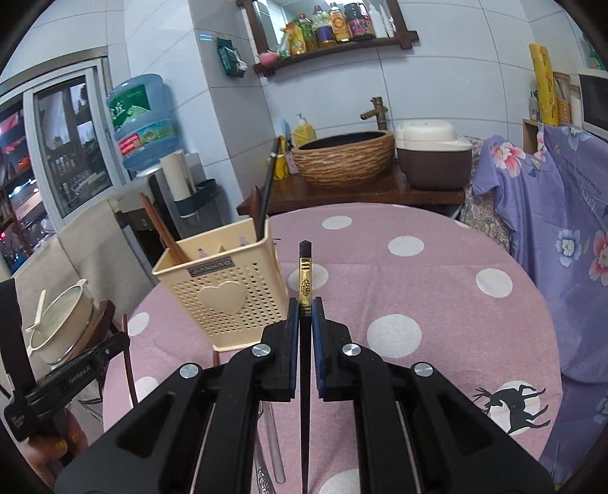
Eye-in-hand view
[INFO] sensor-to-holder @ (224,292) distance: 24.7 centimeters
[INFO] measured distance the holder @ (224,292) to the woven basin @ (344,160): 56.1 centimeters
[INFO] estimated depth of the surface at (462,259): 33.8 centimeters
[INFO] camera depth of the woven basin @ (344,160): 66.6 centimeters
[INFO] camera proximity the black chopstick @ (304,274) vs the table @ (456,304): the black chopstick
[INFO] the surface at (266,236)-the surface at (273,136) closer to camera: the surface at (266,236)
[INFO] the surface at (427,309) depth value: 28.2 centimeters
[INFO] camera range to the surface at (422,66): 69.2 centimeters
